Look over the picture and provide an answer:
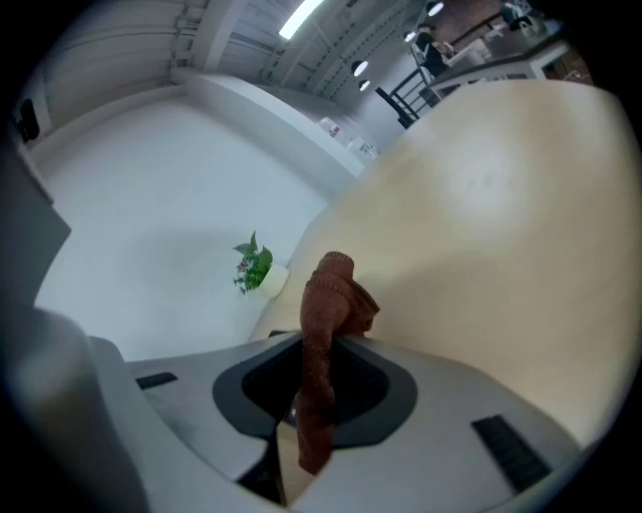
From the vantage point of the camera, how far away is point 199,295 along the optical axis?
0.477m

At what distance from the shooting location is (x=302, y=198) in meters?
1.044

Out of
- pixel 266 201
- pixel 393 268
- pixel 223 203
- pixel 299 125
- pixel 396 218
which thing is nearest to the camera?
pixel 393 268

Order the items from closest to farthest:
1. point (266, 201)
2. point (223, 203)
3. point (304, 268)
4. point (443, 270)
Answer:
point (443, 270), point (304, 268), point (223, 203), point (266, 201)

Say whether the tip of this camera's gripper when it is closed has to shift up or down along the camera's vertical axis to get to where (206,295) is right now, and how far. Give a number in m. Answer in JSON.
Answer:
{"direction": "down", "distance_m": 0.097}

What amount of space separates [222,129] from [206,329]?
138.7cm

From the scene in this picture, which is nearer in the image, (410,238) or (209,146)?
(410,238)

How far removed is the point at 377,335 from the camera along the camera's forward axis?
13.9 centimetres

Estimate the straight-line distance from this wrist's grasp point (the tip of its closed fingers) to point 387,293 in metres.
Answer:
0.102

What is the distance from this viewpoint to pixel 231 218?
67.4 cm

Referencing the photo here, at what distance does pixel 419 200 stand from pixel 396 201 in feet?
0.191

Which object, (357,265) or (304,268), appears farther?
(304,268)

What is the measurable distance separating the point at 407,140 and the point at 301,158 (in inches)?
38.19

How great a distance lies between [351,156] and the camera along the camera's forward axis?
54.23 inches

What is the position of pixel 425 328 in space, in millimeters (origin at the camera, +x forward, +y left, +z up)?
(104, -89, -60)

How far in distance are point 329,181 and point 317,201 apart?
264 mm

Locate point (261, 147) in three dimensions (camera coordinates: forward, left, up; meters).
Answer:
(1.025, 0.472, 0.880)

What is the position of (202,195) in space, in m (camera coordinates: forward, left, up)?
(0.619, 0.592, 0.305)

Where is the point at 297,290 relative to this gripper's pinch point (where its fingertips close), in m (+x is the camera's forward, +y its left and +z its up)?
(0.312, 0.056, -0.043)

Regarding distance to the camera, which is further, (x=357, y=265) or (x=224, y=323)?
(x=224, y=323)

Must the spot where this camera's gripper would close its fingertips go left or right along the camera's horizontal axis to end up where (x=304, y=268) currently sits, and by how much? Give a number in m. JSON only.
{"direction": "left", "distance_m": 0.042}

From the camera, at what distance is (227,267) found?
585mm

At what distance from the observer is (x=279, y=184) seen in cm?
96.6

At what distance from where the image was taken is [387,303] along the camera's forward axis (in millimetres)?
154

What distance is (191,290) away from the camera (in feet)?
1.524

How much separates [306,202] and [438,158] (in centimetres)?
92.3

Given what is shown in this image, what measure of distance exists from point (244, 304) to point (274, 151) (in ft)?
3.953
